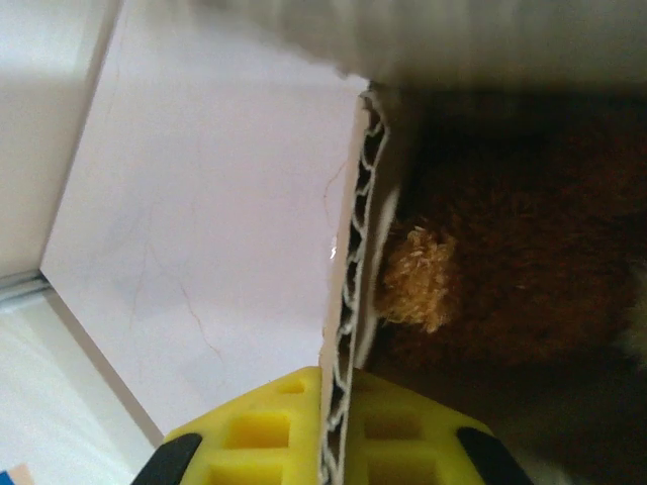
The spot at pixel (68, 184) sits 0.508 meters from the camera.
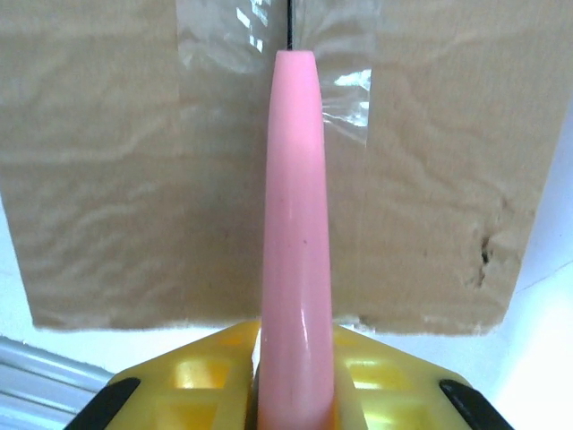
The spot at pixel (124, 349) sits 0.286 meters from the camera.
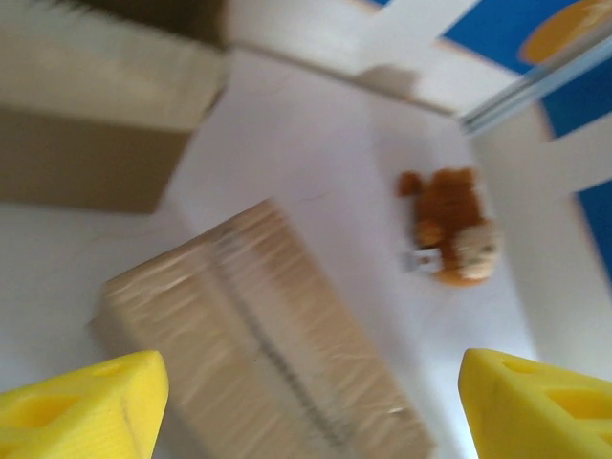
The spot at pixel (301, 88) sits 0.586 meters from the camera.
